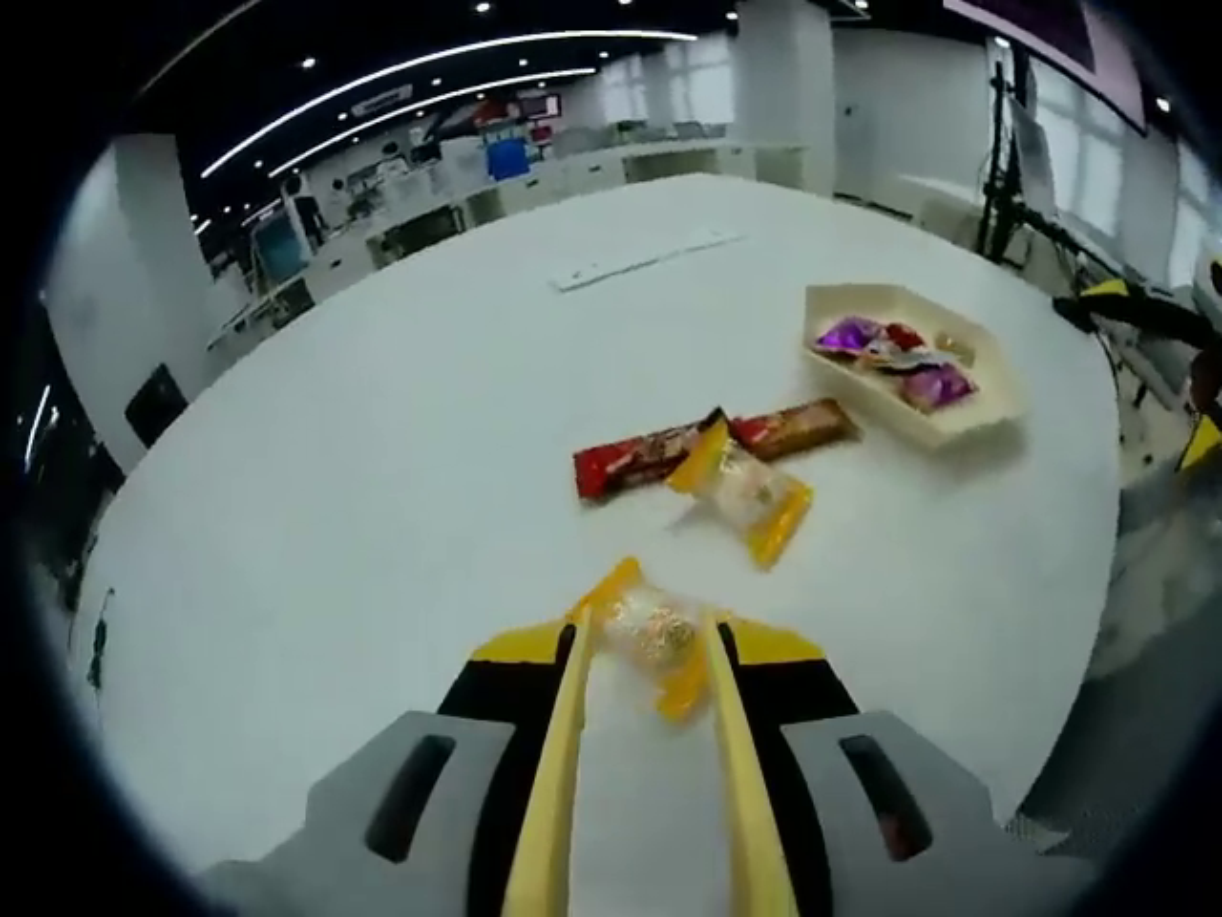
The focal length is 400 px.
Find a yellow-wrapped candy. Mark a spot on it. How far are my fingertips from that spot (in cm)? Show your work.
Where the fingertips would meet: pixel (632, 608), depth ≈ 12.4 cm
Yellow-wrapped candy: pixel (757, 497), depth ≈ 19.0 cm
Forward = object depth − fingertip depth = 19.0 − 12.4 = 6.6 cm
Right of the fingertips ≈ 5.9 cm
Down from the fingertips ≈ -2.9 cm
Straight-line distance = √(forward² + right² + down²) = √(6.6² + 5.9² + (-2.9)²) = 9.3 cm
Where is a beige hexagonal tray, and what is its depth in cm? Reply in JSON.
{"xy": [854, 386], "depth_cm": 23.5}
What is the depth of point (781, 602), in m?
0.17
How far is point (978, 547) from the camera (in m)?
0.17
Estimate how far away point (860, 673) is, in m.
0.14
